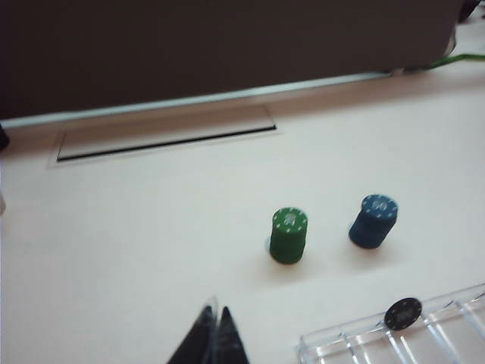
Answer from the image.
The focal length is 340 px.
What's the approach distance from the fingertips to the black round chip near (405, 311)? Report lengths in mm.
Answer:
157 mm.
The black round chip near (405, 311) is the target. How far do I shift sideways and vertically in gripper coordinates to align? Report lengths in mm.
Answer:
Right 151 mm, down 177 mm.
